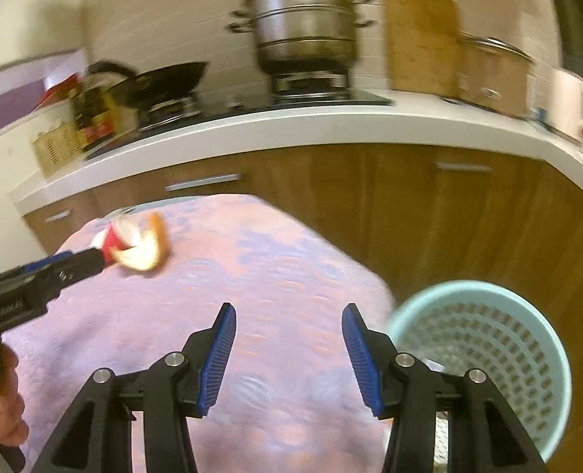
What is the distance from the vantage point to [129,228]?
31.4 cm

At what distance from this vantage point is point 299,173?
438 millimetres

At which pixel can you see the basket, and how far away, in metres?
[480,353], 0.293 metres

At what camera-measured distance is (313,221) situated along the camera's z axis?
0.50 metres

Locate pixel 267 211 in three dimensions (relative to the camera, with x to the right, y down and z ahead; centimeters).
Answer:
(-3.2, -3.4, 34.3)

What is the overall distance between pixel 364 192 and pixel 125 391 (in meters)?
0.46

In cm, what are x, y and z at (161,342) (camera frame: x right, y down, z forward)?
(-12.0, 9.6, 19.9)

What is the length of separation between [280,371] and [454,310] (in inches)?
10.14

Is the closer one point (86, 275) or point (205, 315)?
point (86, 275)

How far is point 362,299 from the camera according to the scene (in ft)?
0.72

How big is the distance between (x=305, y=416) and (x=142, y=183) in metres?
0.49

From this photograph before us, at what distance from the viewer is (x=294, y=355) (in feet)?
0.60

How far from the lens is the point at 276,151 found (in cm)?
41.2

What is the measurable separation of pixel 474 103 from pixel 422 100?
22.0cm

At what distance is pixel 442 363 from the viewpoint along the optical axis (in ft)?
1.11

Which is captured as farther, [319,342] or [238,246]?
[238,246]

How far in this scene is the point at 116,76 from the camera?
28.93 inches

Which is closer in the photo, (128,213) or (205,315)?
(205,315)
